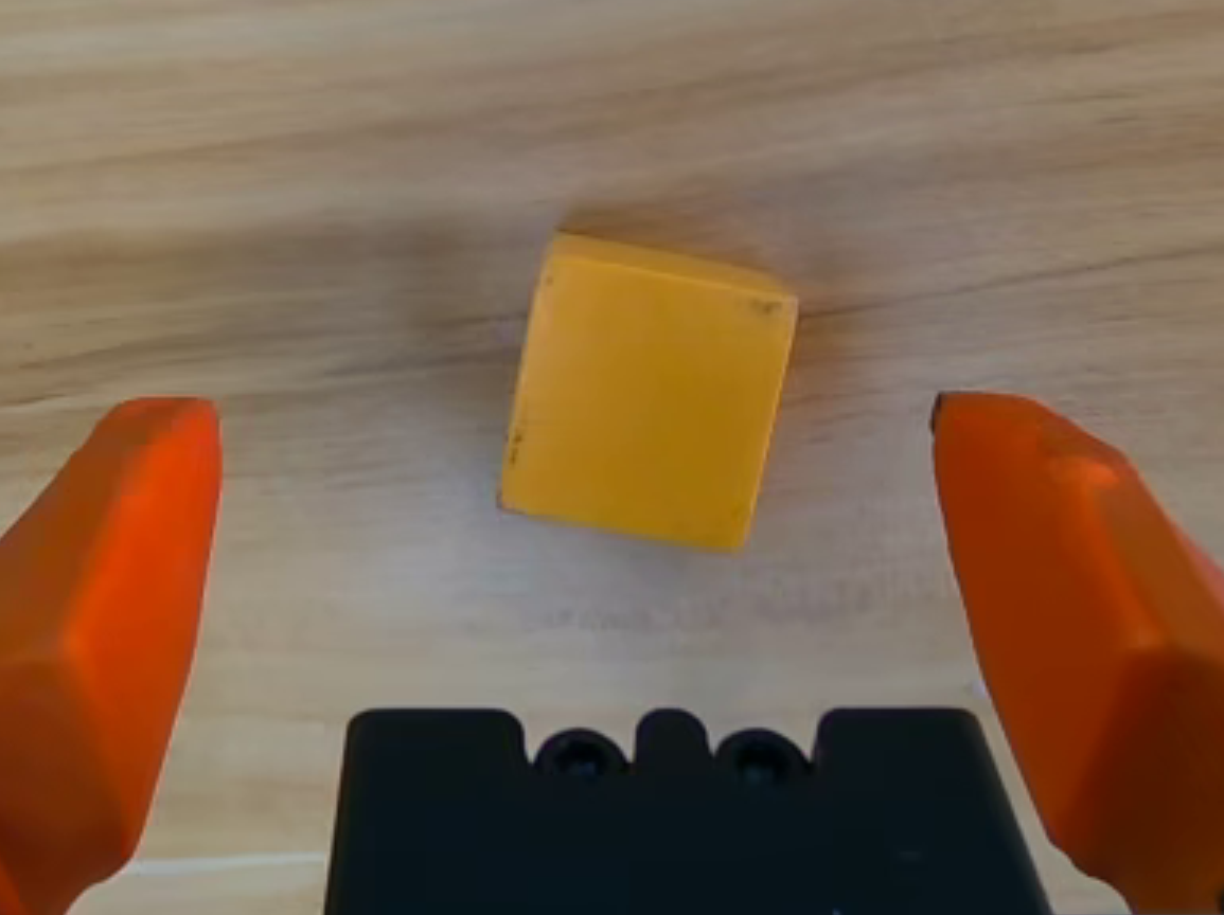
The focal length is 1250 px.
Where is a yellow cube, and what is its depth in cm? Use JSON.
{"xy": [659, 351], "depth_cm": 18.4}
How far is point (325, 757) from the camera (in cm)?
24.4
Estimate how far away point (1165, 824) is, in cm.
10.2
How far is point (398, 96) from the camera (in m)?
0.221
